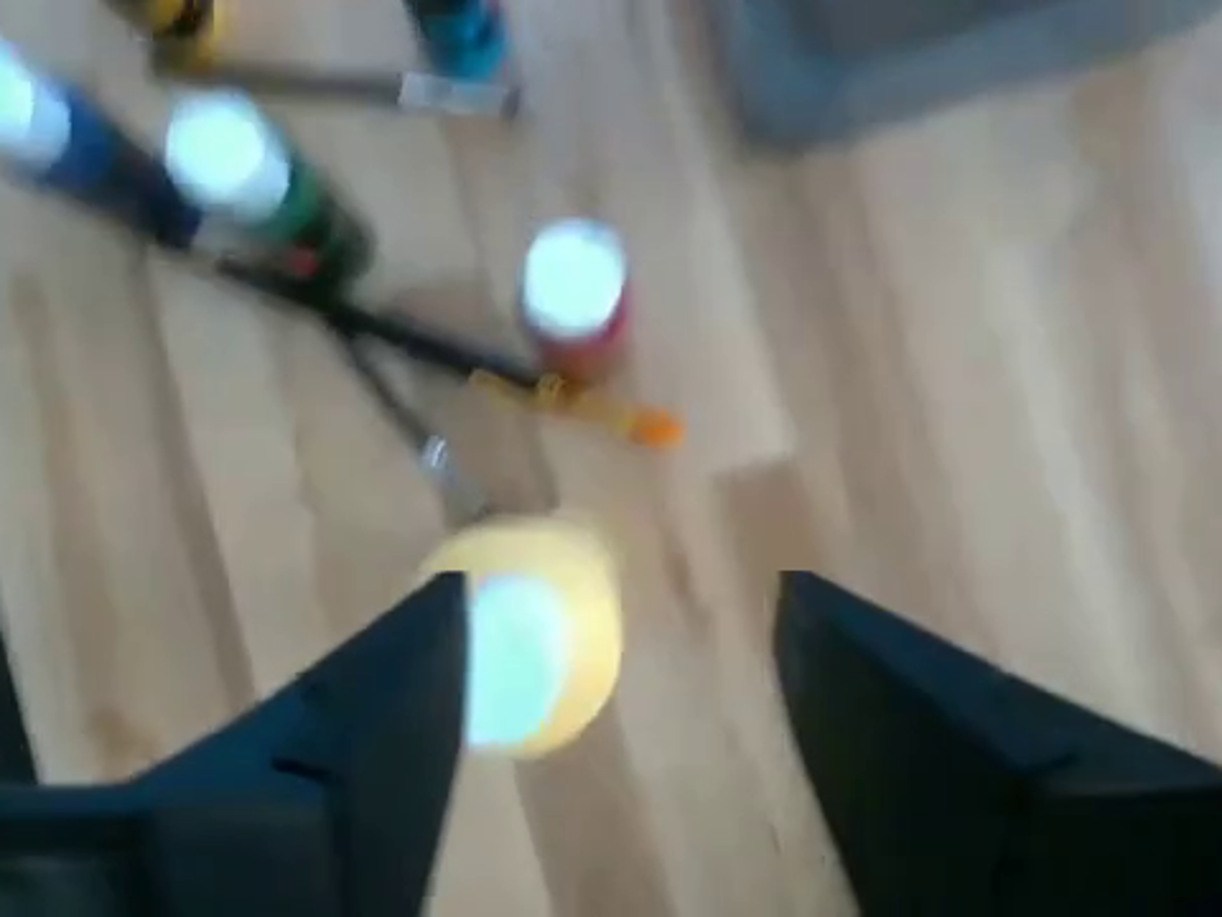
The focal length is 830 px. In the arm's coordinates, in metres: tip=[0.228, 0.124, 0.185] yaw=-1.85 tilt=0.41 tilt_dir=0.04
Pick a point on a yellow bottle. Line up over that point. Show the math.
Yellow bottle: at (525, 655)
Spot straight below the gripper: (659, 524)
Offset right in the image ≈ -0.022 m
Offset up in the image ≈ -0.016 m
Image right, in the arm's axes = (cos(yaw), sin(yaw)) = (cos(-1.85), sin(-1.85)) = (-0.276, -0.961)
Image up, in the arm's axes = (-sin(yaw), cos(yaw)) = (0.961, -0.276)
Move = offset right * image right + offset up * image up = -0.022 * (-0.276, -0.961) + (-0.016) * (0.961, -0.276) = (-0.009, 0.026) m
Goal = tip + move = (0.228, 0.124) + (-0.009, 0.026) = (0.219, 0.150) m
Length of the move = sqrt((-0.009)^2 + 0.026^2) = 0.028 m
Lined up before the move (within 0.02 m)? 0.028 >= 0.02, so no
